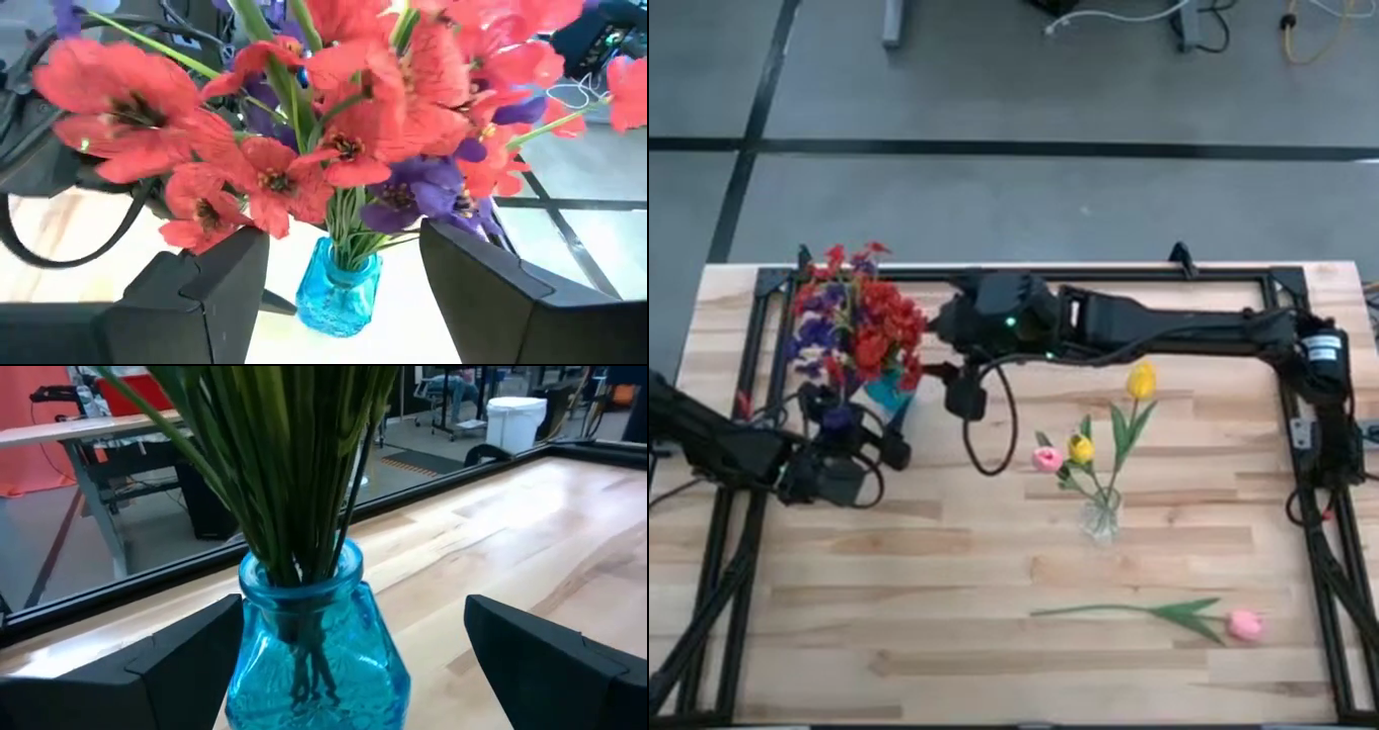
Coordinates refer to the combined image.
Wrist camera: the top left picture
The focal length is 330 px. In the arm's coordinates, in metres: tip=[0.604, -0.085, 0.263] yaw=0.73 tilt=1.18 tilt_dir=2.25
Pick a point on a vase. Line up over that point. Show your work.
Vase: at (339, 294)
Going straight down, the gripper lands at: (352, 233)
Gap right in the picture: about 0.023 m (measured parallel to the ground, though from here the point appears left of the landing spot)
Gap up in the picture: about 0.066 m (measured parallel to the ground, though from here the point appears below the landing spot)
Picture right, in the arm's axes = (cos(yaw), sin(yaw)) = (cos(0.73), sin(0.73)) = (0.745, 0.667)
Picture up, in the arm's axes = (-sin(yaw), cos(yaw)) = (-0.667, 0.745)
Move = gap right * picture right + gap up * picture up = 0.023 * (0.745, 0.667) + 0.066 * (-0.667, 0.745) = (-0.027, 0.065) m
Target = tip + move = (0.604, -0.085) + (-0.027, 0.065) = (0.577, -0.020) m
Length of the move = sqrt((-0.027)^2 + 0.065^2) = 0.070 m
Already lined up (within 0.02 m)? 0.070 >= 0.02, so no
